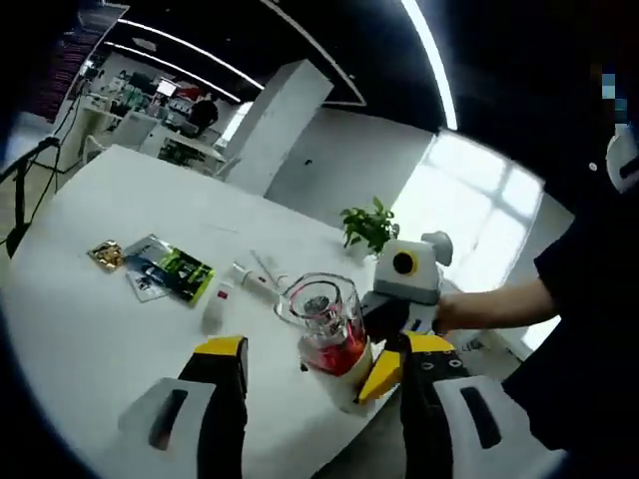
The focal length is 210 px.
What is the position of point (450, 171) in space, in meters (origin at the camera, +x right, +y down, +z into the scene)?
(1.697, -0.925, 2.381)

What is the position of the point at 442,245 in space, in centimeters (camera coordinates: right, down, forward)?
(12.9, 0.7, 20.5)

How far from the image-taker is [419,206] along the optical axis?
2584mm

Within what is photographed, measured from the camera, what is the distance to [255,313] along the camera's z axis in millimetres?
338

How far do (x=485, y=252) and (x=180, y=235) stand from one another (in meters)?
2.773

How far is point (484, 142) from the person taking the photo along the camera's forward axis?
2.089 m

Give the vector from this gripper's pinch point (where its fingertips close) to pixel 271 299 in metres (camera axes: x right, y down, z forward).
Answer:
(-0.101, 0.066, 0.267)

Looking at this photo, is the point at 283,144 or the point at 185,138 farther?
the point at 283,144

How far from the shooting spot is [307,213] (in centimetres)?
351.0

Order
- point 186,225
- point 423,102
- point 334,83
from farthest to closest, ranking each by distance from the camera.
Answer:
point 334,83 → point 423,102 → point 186,225

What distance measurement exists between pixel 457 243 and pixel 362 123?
2.491 meters

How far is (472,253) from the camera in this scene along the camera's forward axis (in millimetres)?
2101

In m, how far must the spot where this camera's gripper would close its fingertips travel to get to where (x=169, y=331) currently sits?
0.213

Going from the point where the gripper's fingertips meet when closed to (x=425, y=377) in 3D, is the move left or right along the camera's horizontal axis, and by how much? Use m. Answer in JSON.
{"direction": "right", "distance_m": 0.042}

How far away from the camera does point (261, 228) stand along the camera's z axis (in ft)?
2.492

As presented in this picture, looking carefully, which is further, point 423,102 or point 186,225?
point 423,102

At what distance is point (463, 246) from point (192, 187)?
2.677 meters

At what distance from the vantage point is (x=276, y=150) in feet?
10.070

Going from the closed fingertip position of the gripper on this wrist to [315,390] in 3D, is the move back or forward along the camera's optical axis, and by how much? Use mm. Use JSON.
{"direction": "forward", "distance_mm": 124}

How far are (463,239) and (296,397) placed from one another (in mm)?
2634

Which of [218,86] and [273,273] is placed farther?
[218,86]

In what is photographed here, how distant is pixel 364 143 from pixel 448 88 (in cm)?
177.5

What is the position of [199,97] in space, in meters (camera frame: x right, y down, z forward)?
(-3.208, -3.654, 3.801)

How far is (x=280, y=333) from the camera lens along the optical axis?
32.8 centimetres

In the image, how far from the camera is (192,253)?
36.6cm

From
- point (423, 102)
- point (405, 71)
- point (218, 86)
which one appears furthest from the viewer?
point (218, 86)

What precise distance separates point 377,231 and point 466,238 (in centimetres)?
177.3
